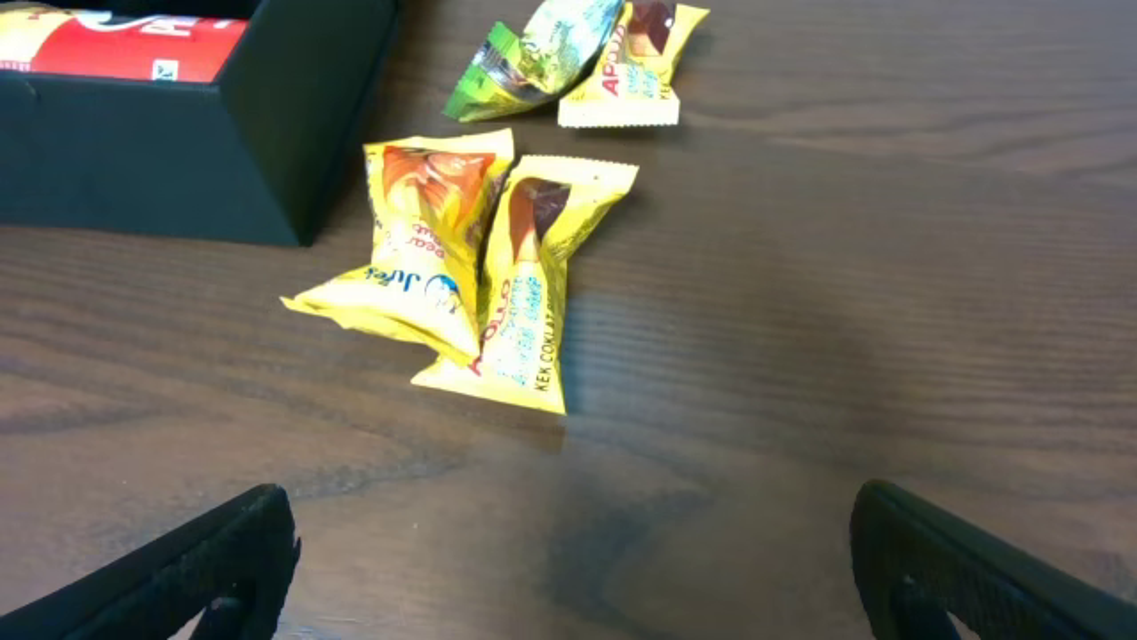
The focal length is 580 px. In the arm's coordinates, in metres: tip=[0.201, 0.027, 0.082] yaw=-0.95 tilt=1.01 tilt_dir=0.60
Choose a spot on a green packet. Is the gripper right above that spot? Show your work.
Green packet: at (523, 70)
Where the gripper would land: (555, 604)
Error right in the image ≈ -0.018 m
Error up in the image ≈ 0.211 m
Image right, in the arm's axes = (cos(yaw), sin(yaw)) = (cos(-0.95), sin(-0.95)) = (0.582, -0.813)
Image up, in the arm's axes = (-sin(yaw), cos(yaw)) = (0.813, 0.582)
Move = error right × image right + error up × image up = -0.018 × (0.582, -0.813) + 0.211 × (0.813, 0.582) = (0.161, 0.137) m
Target = tip + move = (0.201, 0.027) + (0.161, 0.137) = (0.362, 0.164) m
Distance to move = √(0.161² + 0.137²) = 0.211 m
Lined up (within 0.02 m)? 0.211 ≥ 0.02, so no
